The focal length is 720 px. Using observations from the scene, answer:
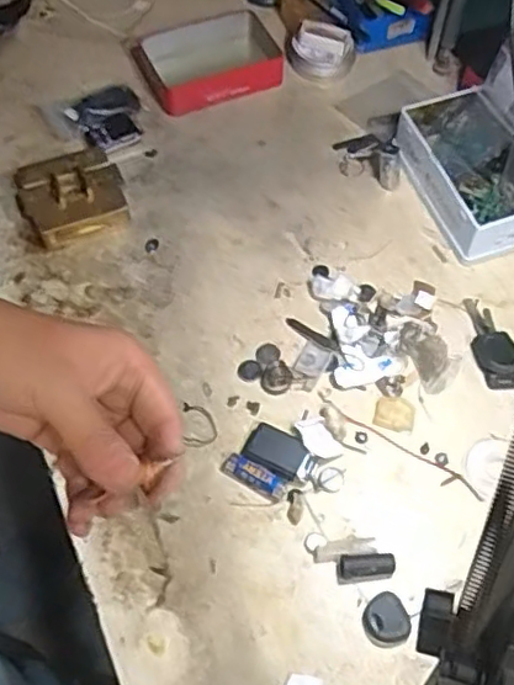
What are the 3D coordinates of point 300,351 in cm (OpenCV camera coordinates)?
(3.8, 0.8, 59.8)

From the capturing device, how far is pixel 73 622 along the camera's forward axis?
118.5 centimetres

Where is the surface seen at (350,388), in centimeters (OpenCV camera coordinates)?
(7.8, 3.8, 58.0)

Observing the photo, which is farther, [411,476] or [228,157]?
[228,157]

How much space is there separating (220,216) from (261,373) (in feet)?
0.557

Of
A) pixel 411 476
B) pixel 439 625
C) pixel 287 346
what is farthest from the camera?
pixel 287 346

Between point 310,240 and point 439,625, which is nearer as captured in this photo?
point 439,625

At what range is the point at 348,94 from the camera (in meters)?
0.760

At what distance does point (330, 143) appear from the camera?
713 mm

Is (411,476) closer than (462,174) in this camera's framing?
Yes

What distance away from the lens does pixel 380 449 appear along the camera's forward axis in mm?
554

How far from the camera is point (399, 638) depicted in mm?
482

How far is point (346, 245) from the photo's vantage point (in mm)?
654

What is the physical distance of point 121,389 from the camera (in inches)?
12.39

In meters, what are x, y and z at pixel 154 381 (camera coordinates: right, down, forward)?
(-0.044, 0.017, 0.317)

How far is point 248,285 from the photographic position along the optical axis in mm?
633

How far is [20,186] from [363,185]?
31.5 cm

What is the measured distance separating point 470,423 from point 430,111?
0.323 m

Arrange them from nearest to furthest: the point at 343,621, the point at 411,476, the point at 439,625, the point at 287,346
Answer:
the point at 439,625 < the point at 343,621 < the point at 411,476 < the point at 287,346

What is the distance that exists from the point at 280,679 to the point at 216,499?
0.132 metres

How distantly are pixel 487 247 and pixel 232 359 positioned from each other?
24.9cm

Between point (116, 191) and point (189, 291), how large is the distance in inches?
4.43

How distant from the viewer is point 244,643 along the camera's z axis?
0.484 meters
